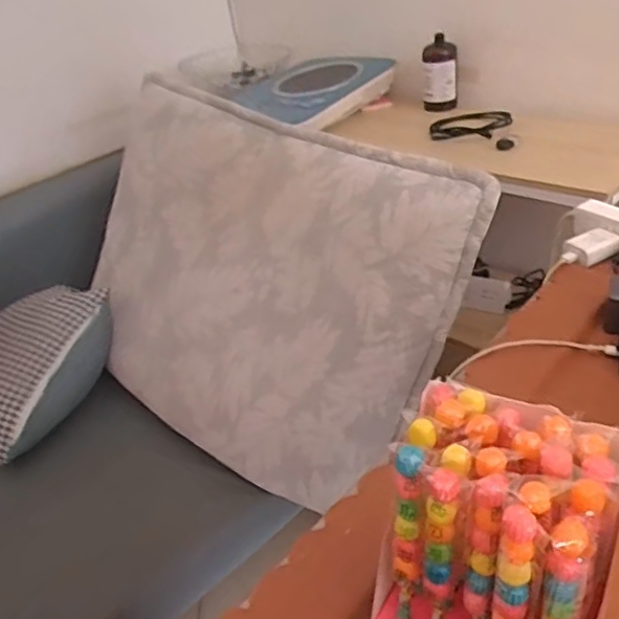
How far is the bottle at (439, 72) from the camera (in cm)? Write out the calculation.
Edges: (439, 32), (439, 112)
Real size ≈ 17.2 cm
Size in the image = 112 - 32 = 80 px
Focal length ≈ 650 px
Distance from the camera = focal length * real size / size in the image = 650 * 17.2 / 80 = 139.8 cm
